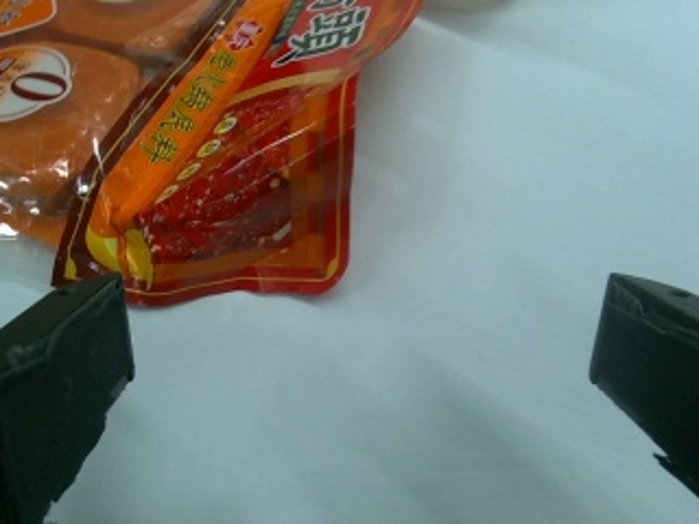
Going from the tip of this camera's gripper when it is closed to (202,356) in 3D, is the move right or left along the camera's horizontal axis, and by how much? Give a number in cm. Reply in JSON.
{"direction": "left", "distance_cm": 4.3}

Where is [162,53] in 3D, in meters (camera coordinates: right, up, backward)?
(-0.069, 0.076, -0.169)

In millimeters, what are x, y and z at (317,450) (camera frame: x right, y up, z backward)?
(-8, -48, -121)

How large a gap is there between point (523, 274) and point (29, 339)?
133 mm

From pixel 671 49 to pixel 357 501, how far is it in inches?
8.84

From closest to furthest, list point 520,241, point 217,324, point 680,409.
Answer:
1. point 680,409
2. point 217,324
3. point 520,241

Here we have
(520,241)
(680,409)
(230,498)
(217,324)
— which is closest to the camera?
(680,409)

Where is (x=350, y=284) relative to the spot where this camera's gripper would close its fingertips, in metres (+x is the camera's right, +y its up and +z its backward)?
(-0.001, -0.001, -0.034)

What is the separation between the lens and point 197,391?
0.127 m

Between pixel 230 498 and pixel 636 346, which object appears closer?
pixel 636 346

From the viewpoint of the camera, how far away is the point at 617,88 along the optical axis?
199mm

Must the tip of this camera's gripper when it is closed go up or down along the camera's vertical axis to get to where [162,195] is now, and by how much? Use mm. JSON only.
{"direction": "up", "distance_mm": 25}

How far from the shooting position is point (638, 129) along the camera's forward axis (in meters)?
0.187

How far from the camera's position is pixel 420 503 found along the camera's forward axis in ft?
0.384

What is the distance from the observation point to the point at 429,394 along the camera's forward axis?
0.131 meters

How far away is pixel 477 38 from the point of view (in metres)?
0.212

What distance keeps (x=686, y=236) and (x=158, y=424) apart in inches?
6.81

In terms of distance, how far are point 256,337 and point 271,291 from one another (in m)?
0.014

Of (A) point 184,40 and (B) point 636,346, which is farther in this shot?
(A) point 184,40

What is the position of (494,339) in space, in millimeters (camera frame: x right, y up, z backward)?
(42, -22, -140)

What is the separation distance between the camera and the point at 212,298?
0.141 m

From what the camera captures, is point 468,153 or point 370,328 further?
point 468,153

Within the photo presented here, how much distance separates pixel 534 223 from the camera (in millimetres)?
162

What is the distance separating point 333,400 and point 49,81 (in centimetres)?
13.9

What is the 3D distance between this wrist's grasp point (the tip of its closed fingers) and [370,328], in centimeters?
3.0

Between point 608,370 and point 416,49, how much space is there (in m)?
0.164

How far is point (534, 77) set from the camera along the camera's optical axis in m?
0.200
